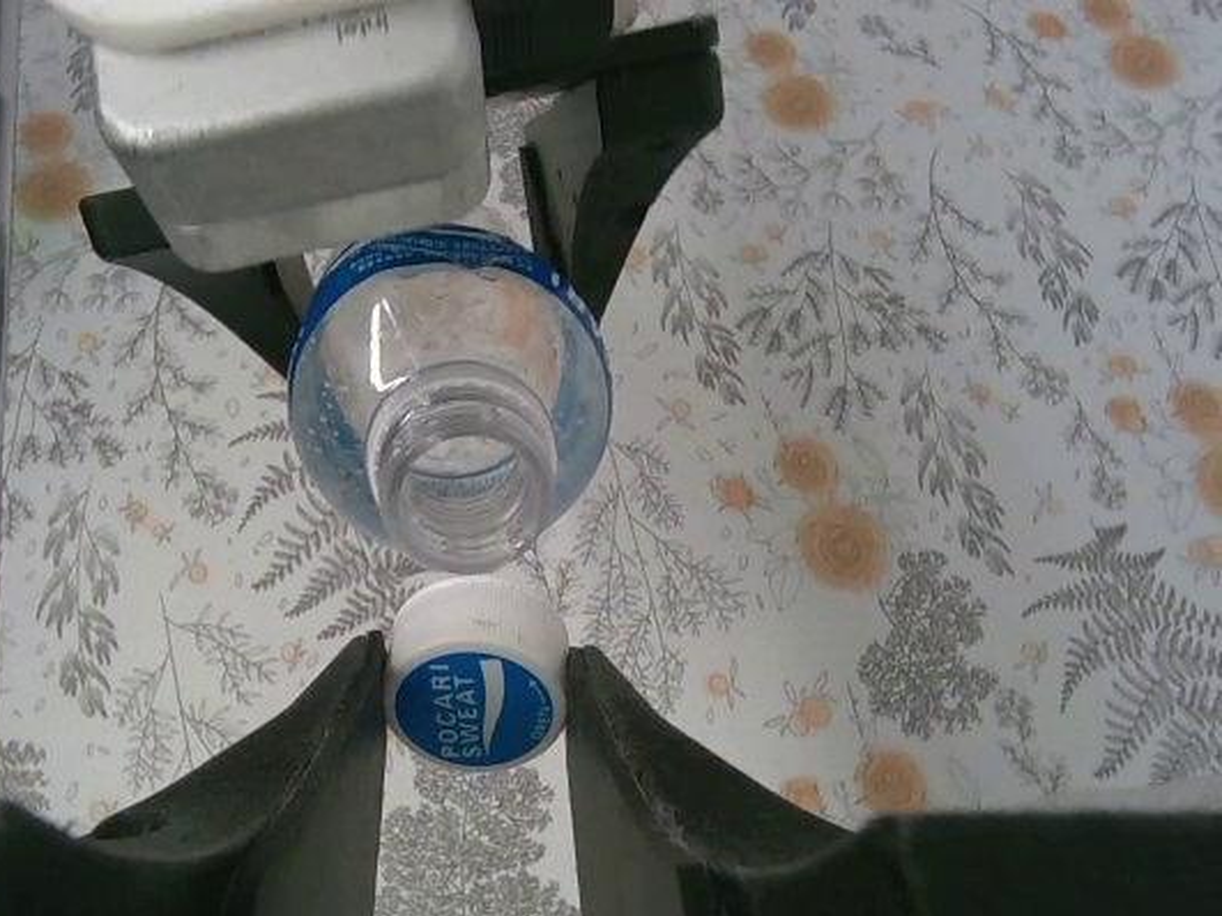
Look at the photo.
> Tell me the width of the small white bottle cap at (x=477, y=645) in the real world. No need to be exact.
28 millimeters or so.
